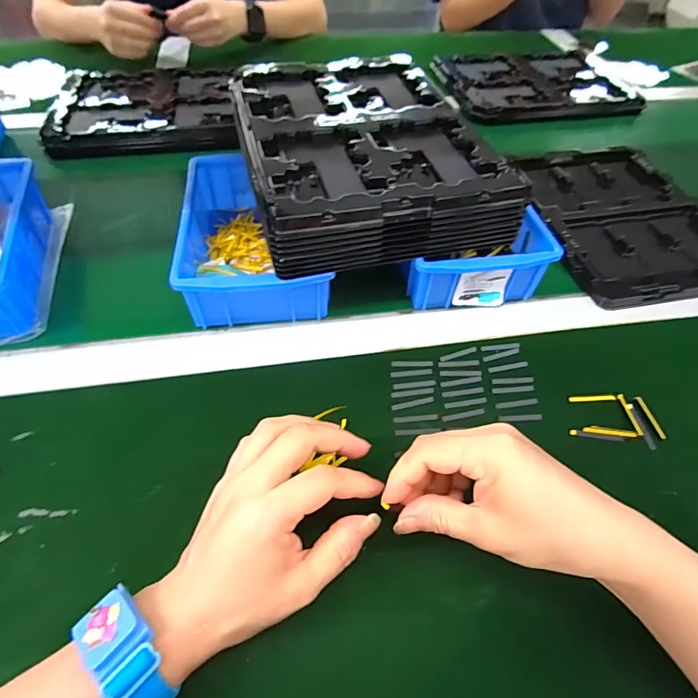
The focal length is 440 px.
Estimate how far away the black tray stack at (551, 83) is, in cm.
73.3
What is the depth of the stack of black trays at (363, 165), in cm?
43.0
